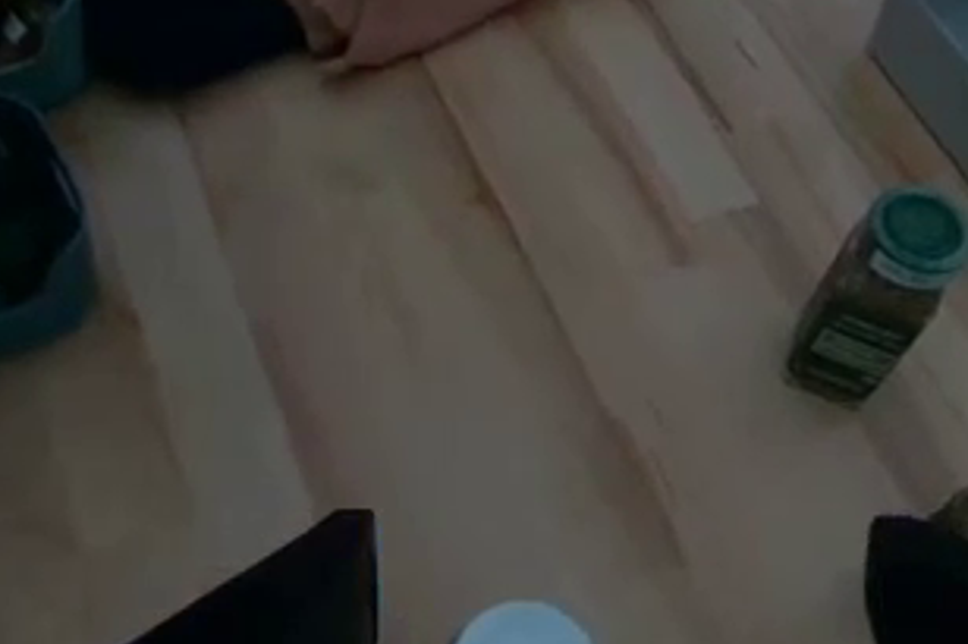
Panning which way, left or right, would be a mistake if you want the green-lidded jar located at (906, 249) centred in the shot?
Left.

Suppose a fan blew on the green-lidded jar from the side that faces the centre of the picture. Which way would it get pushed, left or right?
Right.

